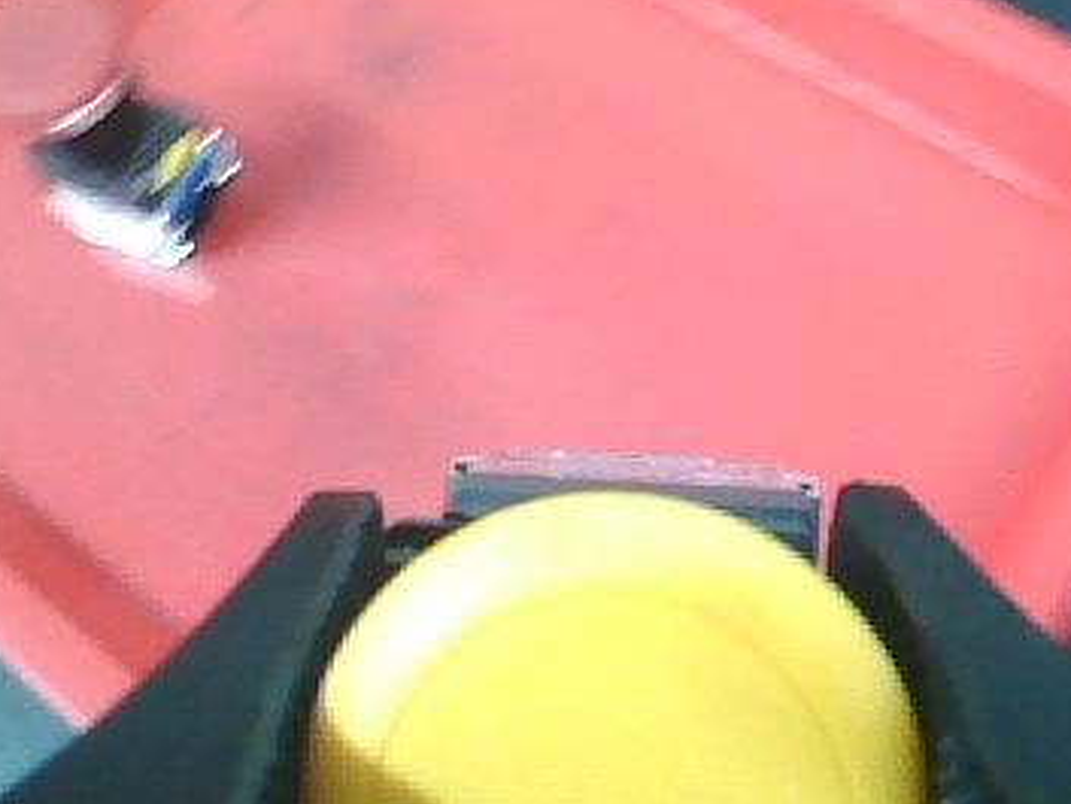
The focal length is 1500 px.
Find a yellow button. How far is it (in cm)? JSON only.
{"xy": [617, 763], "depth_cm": 9.2}
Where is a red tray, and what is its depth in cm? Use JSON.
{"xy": [638, 156], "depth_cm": 40.6}
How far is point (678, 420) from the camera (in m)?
0.37
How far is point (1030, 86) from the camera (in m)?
0.37
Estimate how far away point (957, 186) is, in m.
0.39
